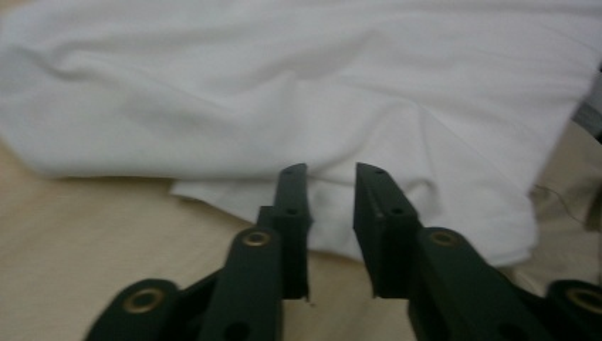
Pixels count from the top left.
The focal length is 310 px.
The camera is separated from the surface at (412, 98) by 18 centimeters.
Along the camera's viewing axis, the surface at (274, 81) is 16 centimeters out.
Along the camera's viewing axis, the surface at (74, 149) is 11 centimeters out.
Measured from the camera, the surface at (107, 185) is 11 centimeters away.
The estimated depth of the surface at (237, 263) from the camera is 6 centimeters.
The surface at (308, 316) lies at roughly 12 centimeters from the camera.
